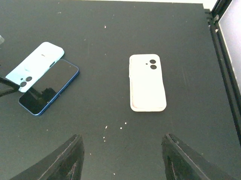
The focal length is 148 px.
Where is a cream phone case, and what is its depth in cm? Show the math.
Pixel: (148, 83)
Endpoints: (130, 83), (162, 82)
Size in pixels = √((162 − 130)² + (83 − 82)²) = 32 px
Physical size ≈ 7.5 cm
Depth = focal length × physical size ÷ size in pixels = 148 × 7.5 ÷ 32 = 34.7 cm
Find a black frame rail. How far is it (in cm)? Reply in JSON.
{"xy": [222, 48], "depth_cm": 42.9}
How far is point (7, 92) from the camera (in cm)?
30.7
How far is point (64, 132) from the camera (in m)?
0.299
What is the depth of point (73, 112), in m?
0.320
